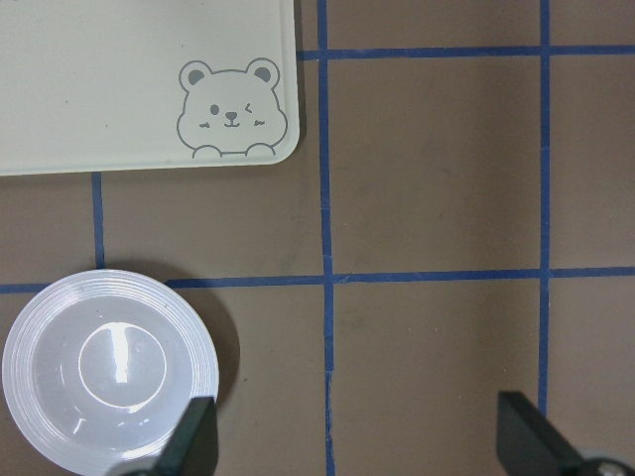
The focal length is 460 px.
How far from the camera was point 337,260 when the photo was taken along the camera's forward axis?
504mm

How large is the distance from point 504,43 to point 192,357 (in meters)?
0.47

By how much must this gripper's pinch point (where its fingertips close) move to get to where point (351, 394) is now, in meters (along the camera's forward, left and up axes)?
(0.355, -0.024, -0.117)

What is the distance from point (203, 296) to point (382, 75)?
12.01 inches

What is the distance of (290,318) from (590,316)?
0.33 metres

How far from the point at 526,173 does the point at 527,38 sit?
0.14 meters

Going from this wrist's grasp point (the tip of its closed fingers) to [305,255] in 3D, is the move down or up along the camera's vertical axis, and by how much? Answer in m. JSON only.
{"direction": "up", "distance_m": 0.039}

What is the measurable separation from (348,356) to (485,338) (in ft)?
0.50

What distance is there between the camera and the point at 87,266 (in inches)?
19.73

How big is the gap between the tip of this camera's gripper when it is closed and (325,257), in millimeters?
346

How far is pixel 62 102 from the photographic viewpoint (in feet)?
1.58

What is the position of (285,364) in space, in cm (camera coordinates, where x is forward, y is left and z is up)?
(51.2, 3.8, -14.0)

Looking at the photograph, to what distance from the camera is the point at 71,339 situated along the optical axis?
493 millimetres

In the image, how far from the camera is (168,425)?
0.50m

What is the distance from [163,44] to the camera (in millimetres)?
481

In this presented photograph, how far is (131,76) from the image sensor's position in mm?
482

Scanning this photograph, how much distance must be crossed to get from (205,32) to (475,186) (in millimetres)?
329

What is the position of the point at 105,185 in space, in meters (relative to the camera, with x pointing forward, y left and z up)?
(0.494, 0.229, 0.056)

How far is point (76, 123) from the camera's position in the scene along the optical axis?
0.48 meters

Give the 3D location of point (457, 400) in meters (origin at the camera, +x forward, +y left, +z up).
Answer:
(0.518, -0.155, -0.182)

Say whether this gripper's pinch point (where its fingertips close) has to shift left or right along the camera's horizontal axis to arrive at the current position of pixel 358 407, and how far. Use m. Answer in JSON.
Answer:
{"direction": "right", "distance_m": 0.032}

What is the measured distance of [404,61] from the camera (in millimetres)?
489
